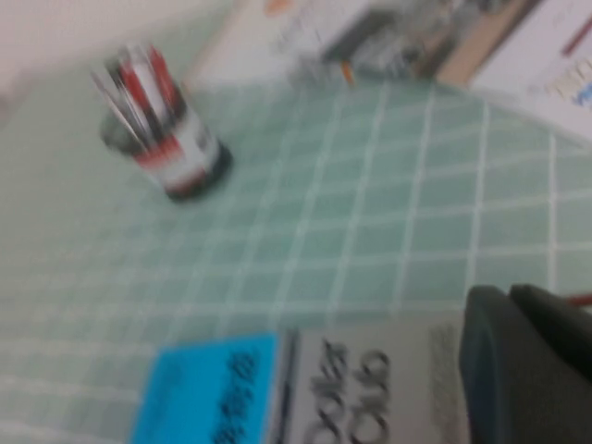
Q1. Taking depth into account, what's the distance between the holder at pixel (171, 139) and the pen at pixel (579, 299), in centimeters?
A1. 36.6 cm

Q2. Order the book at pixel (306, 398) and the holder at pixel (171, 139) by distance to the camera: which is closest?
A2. the book

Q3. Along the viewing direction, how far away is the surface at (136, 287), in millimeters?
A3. 539 mm

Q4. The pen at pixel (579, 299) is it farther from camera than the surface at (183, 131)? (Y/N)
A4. N

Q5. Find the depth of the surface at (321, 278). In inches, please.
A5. 17.0 in

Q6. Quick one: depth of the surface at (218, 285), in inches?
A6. 19.1 in

